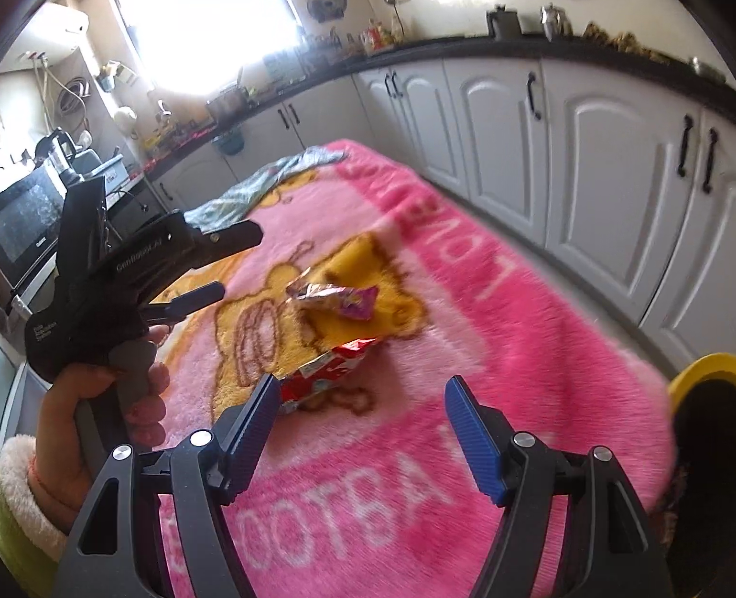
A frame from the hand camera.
### what depth is the surface at 323,403 at
Reply in plain English.
I'd say 0.195 metres.

### In this picture, how far from the camera is the surface at 409,522? Reply in plain English.
It's about 0.125 metres away.

### Which is the far one, the surface at 407,337 or the surface at 165,358? Reply in plain English.
I think the surface at 165,358.

### Does the surface at 276,100 sit beyond the 3 metres mark from the camera?
no

